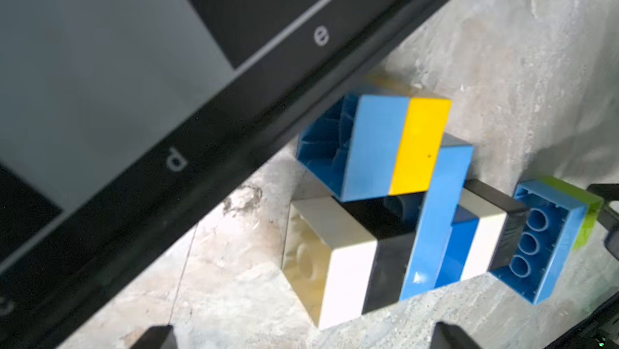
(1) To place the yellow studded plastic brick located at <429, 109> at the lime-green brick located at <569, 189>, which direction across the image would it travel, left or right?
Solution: Right.
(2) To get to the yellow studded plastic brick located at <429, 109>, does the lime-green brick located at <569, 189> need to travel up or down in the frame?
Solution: Up.
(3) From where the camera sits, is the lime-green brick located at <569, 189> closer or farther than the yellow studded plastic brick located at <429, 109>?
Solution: Farther.
